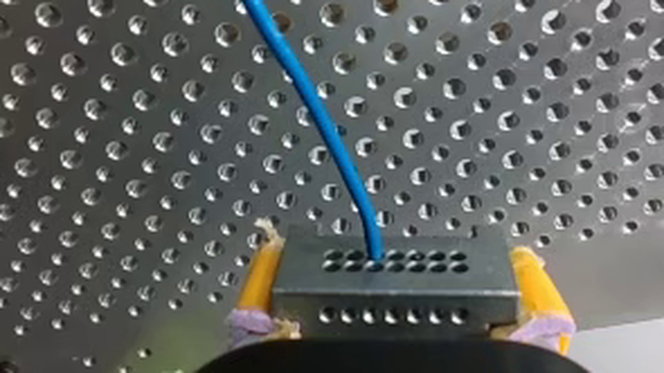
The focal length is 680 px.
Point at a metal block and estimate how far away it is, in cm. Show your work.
Position in the image: (440, 290)
Edges: (277, 281), (514, 281)
Apparent span = 514 - 277 = 237 px
Real span ≈ 3.9 cm
Depth = focal length × real span / apparent span = 680 × 3.9 / 237 = 11.2 cm
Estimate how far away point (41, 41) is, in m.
0.25
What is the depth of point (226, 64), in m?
0.26
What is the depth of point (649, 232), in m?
0.32
